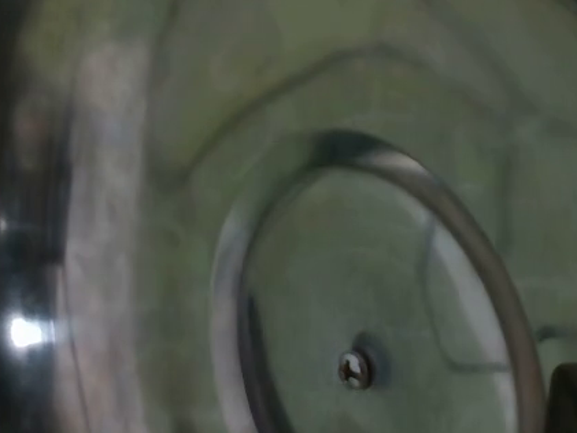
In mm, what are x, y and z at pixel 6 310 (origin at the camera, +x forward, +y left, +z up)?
(229, 76, -25)

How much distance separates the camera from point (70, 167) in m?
0.222

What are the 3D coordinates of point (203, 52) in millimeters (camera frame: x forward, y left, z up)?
(193, 20, 38)

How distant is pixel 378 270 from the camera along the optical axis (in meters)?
0.183

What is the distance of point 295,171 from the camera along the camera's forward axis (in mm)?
196

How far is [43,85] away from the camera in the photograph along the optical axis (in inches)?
8.29

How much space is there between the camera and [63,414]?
232 mm

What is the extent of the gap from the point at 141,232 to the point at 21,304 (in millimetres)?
38

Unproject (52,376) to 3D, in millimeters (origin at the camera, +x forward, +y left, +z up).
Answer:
(234, 65, -44)

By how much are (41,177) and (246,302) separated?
0.207ft

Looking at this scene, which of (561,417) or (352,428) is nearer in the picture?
(561,417)

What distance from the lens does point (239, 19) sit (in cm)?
18.2

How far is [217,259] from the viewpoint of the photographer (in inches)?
8.73

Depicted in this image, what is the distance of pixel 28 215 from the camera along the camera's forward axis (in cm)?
22.5

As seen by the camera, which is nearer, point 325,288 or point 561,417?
point 561,417

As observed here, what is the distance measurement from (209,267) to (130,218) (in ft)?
0.084

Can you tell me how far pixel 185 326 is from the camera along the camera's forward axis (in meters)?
0.230

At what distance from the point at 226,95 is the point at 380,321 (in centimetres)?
6.4

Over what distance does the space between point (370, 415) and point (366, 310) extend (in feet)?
0.080

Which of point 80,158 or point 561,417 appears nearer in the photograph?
point 561,417
